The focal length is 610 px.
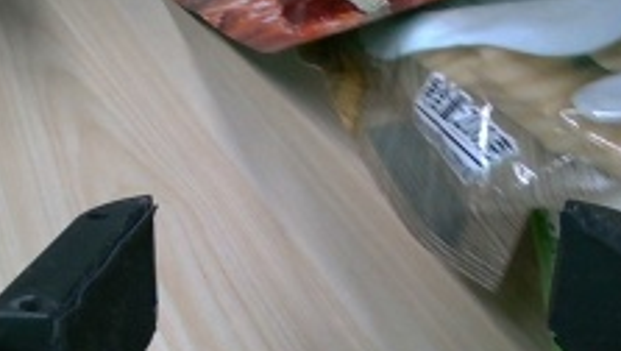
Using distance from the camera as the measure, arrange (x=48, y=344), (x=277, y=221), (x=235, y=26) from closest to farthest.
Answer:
(x=48, y=344)
(x=277, y=221)
(x=235, y=26)

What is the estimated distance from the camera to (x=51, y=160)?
22.0cm

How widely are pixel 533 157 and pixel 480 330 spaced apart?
49mm

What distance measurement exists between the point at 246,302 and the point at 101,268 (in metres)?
0.102

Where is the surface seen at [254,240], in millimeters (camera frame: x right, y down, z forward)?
(-17, 20, 186)

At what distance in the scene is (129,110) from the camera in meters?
0.231

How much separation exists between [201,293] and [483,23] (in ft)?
0.359

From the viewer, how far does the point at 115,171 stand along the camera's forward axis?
0.212m

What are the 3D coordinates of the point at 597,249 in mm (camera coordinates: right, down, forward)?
(40, 10, 85)

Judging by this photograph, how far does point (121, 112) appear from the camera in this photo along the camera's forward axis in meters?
0.231

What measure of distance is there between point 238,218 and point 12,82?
0.427 feet

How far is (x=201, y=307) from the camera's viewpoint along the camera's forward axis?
6.86 inches

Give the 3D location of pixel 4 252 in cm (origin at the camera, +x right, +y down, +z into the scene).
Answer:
(-10.2, 2.5, 19.7)

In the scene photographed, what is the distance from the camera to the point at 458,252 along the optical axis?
16.1 cm

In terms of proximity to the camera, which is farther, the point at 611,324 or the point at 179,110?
the point at 179,110

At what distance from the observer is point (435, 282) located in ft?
0.552

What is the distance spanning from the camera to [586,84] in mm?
145

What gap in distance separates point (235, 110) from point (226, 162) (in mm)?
25

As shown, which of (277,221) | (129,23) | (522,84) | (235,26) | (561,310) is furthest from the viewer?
(129,23)

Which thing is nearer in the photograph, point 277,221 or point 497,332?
point 497,332

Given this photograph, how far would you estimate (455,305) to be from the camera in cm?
16.4

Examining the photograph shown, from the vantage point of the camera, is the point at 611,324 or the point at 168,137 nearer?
the point at 611,324
